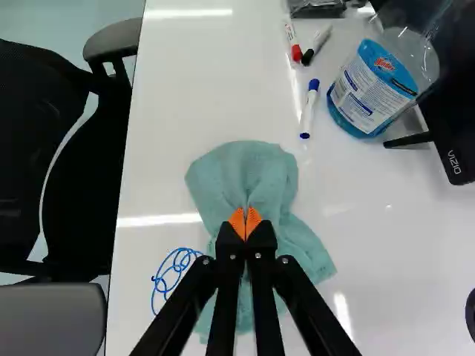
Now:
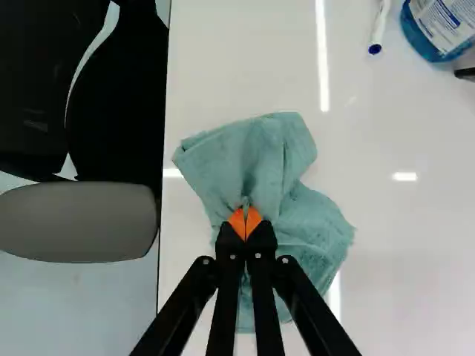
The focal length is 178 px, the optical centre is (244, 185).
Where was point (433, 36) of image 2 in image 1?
[354, 121]
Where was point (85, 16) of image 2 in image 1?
[64, 108]
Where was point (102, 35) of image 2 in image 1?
[82, 120]
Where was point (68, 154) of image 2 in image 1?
[41, 234]
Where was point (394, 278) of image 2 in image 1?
out of view
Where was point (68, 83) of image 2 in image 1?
[46, 166]
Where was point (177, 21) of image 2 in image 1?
[133, 125]
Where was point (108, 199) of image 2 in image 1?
[57, 304]
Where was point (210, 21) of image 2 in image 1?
[162, 123]
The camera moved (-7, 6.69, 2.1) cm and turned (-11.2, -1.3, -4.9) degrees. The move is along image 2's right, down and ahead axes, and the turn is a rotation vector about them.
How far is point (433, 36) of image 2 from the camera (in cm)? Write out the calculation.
In image 1: (354, 121)
Lens distortion: too large to triangulate
Estimated depth ≈ 22.5 cm
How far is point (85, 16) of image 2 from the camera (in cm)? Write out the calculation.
In image 1: (64, 108)
Lens distortion: too large to triangulate
Estimated depth ≈ 39.1 cm
